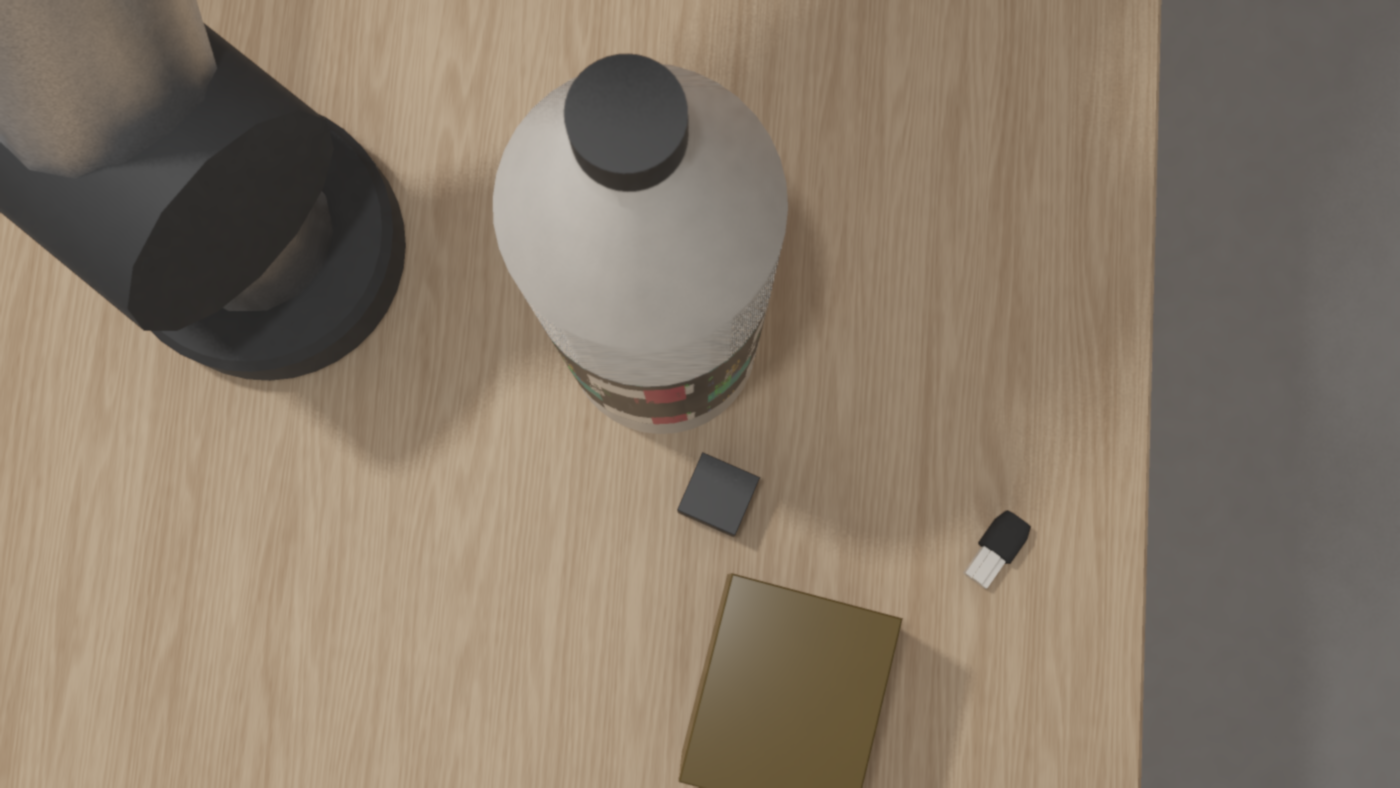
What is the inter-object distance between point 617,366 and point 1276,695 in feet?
3.45

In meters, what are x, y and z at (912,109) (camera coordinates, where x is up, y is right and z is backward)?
(0.136, 0.102, -0.648)

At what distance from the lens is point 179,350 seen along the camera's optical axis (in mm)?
599

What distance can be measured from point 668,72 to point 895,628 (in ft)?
0.89

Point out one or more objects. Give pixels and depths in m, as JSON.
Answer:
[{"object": "box", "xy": [788, 691], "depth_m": 0.518}, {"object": "block", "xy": [718, 494], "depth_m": 0.595}]

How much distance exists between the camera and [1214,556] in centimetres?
128.8

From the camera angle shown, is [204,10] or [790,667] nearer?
[790,667]

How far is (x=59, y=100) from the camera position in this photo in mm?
386

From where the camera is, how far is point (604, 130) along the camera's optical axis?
12.76 inches

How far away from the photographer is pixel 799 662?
1.705 feet

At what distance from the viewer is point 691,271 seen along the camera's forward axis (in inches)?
14.73

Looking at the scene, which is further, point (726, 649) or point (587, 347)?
point (726, 649)

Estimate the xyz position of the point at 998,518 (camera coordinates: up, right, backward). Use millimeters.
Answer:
(-56, 135, -610)

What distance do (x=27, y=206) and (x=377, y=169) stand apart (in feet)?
0.63

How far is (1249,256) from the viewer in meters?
1.33

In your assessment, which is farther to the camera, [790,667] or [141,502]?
[141,502]

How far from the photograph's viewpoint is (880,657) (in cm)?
52.0

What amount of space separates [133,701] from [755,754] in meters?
0.29
